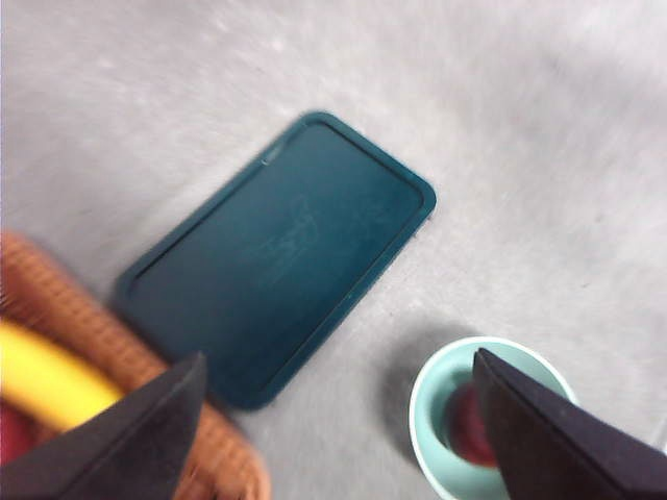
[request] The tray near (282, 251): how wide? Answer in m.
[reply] 0.166 meters
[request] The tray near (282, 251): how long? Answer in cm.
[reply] 26.7 centimeters
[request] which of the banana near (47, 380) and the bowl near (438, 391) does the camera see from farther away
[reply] The bowl
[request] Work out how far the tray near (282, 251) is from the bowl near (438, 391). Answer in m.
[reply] 0.174 meters
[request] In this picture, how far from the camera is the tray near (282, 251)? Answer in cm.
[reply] 41.7 centimeters
